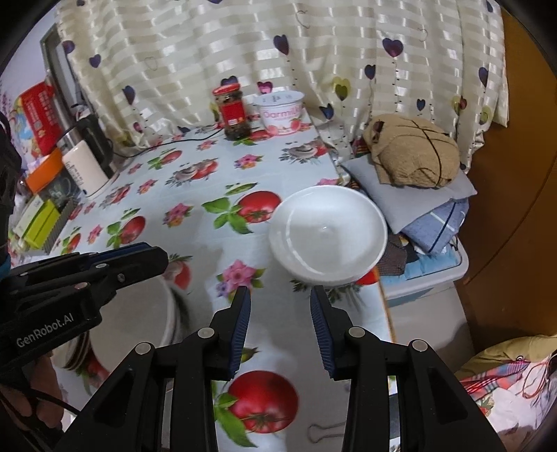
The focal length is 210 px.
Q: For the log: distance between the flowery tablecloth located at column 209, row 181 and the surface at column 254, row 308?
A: ~0.260 m
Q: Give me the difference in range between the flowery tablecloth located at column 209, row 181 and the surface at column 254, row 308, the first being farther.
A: ~0.159 m
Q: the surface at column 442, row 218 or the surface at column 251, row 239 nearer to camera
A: the surface at column 251, row 239
